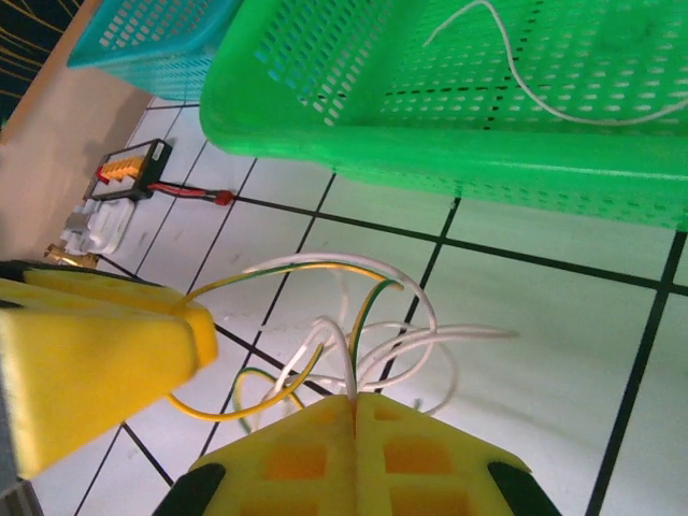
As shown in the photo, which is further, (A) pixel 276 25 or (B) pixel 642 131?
(A) pixel 276 25

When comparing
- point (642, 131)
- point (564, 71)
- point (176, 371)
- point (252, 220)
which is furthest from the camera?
point (252, 220)

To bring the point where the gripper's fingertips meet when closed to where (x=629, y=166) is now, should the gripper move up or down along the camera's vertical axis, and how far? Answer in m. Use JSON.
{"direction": "up", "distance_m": 0.055}

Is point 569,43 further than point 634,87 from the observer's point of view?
Yes

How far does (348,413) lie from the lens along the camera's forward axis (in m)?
0.081

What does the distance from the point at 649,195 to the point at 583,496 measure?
11.7 cm

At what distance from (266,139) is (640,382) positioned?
6.87 inches

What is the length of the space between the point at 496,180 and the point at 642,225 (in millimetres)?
101

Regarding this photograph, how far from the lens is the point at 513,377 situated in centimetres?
18.1

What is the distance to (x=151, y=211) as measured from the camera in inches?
17.49

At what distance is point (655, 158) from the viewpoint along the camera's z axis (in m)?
0.089

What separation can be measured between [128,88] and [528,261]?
63.7cm

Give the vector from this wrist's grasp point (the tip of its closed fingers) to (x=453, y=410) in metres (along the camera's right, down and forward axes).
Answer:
(0.047, 0.032, 0.097)

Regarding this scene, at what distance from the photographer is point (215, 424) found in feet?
0.890

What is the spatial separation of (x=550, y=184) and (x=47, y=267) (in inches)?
6.17

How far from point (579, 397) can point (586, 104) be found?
0.453 ft

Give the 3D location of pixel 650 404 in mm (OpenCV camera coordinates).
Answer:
(110, 51, 151)

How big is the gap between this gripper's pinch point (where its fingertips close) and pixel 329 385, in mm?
144

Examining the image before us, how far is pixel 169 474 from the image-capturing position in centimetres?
27.7

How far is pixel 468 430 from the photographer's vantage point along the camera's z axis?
183mm

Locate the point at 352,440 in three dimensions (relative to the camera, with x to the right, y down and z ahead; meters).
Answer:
(0.001, 0.030, 0.071)

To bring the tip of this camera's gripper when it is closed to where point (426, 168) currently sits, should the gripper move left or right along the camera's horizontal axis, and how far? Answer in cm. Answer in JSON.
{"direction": "right", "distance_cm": 2.3}

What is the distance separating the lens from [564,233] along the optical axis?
0.191 metres

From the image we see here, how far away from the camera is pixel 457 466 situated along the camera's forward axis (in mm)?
63

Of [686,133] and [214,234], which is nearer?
[686,133]

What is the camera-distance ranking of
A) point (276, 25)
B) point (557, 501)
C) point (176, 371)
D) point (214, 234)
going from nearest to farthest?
point (176, 371) → point (557, 501) → point (276, 25) → point (214, 234)

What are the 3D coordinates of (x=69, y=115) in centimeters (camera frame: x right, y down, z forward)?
(-37.8, -20.2, 57.9)
